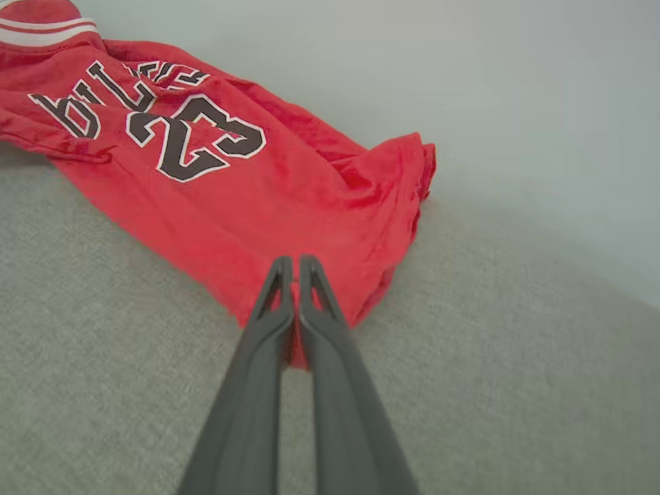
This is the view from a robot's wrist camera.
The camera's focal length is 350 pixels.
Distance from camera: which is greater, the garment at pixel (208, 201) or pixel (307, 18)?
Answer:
Pixel (307, 18) is more distant.
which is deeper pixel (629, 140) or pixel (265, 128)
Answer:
Pixel (629, 140) is more distant.
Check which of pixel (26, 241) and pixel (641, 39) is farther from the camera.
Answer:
pixel (641, 39)
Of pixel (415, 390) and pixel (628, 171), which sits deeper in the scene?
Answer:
Pixel (628, 171) is deeper.
